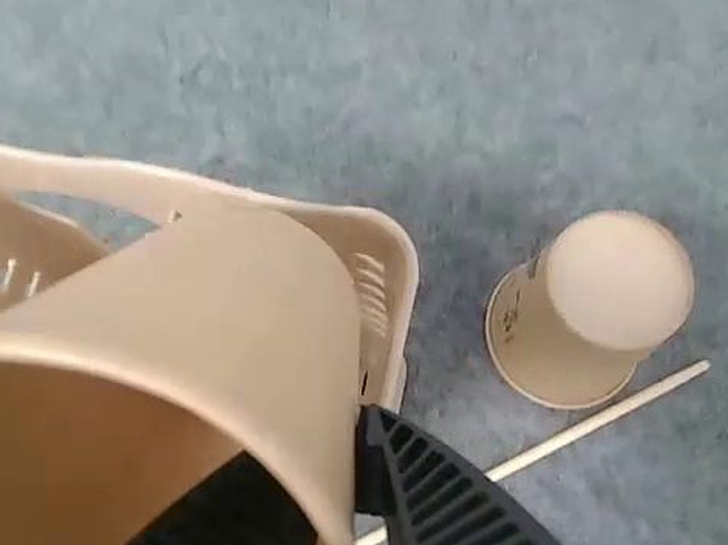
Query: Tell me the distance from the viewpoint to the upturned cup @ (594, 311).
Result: Depth: 24.3 centimetres.
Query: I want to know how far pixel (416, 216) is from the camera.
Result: Its depth is about 35.1 centimetres.
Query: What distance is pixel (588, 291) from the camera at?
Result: I'd estimate 24.5 centimetres.
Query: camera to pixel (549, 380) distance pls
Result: About 29.5 centimetres.
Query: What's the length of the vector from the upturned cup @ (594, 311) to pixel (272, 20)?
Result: Approximately 24.8 centimetres.
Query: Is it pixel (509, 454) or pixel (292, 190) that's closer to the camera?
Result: It looks like pixel (509, 454) is nearer.
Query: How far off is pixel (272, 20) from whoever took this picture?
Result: Its depth is about 39.1 centimetres.
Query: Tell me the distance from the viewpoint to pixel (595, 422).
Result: Looks like 31.3 centimetres.
